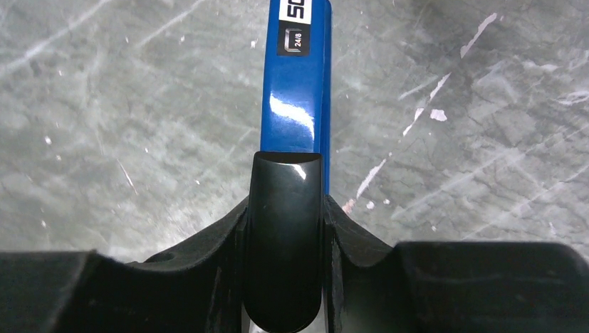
depth from camera for the spot at pixel x=177, y=26
I need it in millimetres. Answer: Roughly 165 mm
How far away from the viewer does the spot at pixel x=566, y=220 sit (millimetres)? Answer: Roughly 160 mm
Estimate how far from the lens the spot at pixel x=13, y=171 is. I need it in millimetres. Answer: Roughly 166 mm
Please report the distance between the lens and the spot at pixel x=211, y=67. I need it in millimetres. Answer: Roughly 164 mm
please estimate depth for the spot at pixel x=245, y=123
I need it in millimetres. Answer: Roughly 164 mm
Depth of the spot at pixel x=486, y=233 from the viewer (millimetres)? Answer: Roughly 161 mm
Tell me how far into the scene the spot at pixel x=536, y=225 sits, measured from the camera. I need it in millimetres. Answer: Roughly 161 mm
